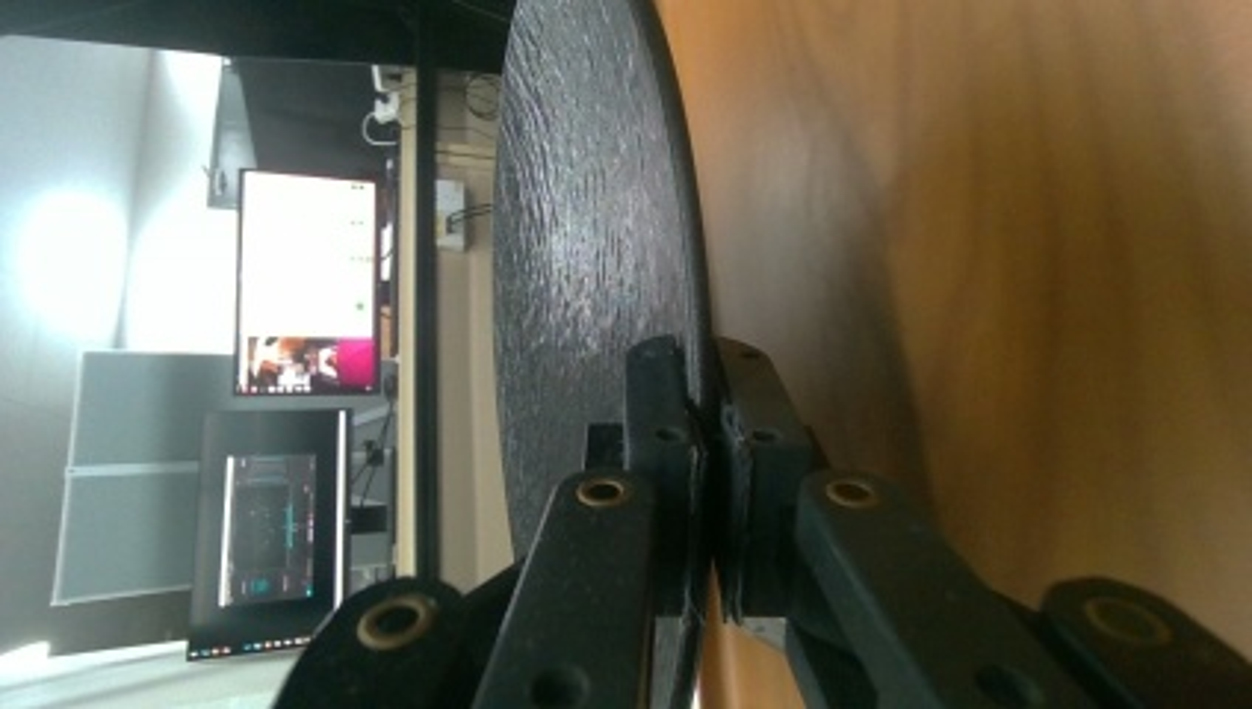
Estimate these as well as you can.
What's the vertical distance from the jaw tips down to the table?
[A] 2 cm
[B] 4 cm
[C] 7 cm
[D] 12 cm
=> [C]
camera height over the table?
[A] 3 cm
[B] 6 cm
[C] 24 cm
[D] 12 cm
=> [D]
